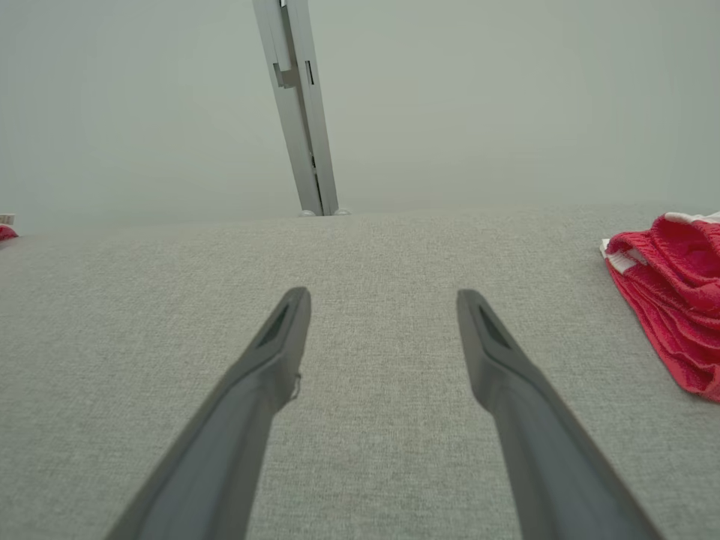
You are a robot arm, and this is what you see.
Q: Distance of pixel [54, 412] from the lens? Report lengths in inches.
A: That's 9.0 in.
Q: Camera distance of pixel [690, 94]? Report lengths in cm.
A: It's roughly 57.0 cm from the lens.
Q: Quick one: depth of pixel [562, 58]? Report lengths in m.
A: Pixel [562, 58] sits about 0.561 m away.
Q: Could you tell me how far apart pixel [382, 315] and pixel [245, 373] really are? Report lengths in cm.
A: approx 18.9 cm
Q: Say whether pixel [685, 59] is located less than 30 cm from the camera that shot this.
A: no
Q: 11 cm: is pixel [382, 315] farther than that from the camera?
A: yes
